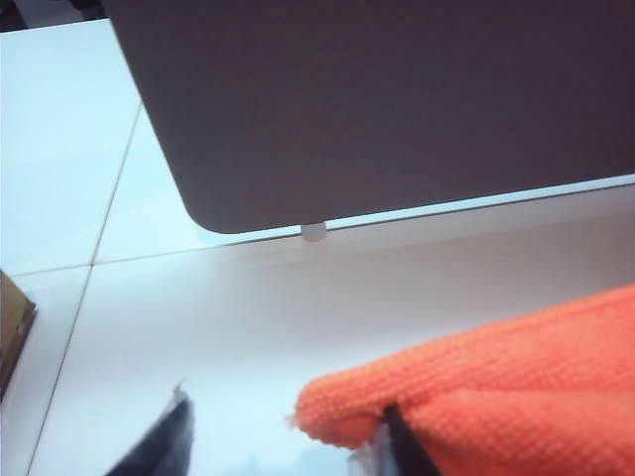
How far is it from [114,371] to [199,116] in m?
0.19

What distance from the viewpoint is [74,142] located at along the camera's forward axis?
1.837 ft

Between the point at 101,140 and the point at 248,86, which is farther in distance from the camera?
the point at 101,140

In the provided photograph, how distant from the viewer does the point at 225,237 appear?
0.42 metres

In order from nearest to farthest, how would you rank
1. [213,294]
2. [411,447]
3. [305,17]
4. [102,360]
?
[411,447]
[305,17]
[102,360]
[213,294]

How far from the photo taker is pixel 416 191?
1.255 feet

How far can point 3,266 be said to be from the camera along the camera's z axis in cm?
41.0

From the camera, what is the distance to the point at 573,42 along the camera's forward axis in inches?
12.18

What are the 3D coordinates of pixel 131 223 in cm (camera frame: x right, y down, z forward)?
(-19.0, -1.5, 44.1)

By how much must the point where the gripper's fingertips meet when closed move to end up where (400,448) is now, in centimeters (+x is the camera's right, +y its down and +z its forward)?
(2.3, 0.0, -1.4)

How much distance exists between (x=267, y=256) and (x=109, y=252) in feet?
0.48

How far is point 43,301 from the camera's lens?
377 mm

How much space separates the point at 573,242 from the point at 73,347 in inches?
16.15

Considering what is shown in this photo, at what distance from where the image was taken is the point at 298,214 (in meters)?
0.38

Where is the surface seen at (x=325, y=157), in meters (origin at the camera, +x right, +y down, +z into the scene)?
(0.000, -0.063, 0.346)

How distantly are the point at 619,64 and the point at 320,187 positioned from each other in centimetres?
23.5

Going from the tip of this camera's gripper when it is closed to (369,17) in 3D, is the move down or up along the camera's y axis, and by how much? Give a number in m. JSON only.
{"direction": "up", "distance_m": 0.175}

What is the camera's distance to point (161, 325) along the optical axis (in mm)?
351

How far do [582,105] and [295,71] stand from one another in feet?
0.73

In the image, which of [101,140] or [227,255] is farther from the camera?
[101,140]

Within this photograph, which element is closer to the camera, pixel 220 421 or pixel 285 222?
pixel 220 421

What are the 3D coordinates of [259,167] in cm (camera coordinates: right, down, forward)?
(-5.1, -5.5, 34.4)

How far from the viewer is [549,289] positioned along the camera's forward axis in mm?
352

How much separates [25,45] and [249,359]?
2.746 feet

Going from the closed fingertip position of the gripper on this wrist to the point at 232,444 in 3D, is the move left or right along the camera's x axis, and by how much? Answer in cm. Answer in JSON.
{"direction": "left", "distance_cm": 4.9}

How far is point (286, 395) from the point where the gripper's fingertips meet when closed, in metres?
0.22

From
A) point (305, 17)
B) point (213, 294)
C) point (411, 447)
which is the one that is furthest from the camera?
point (213, 294)
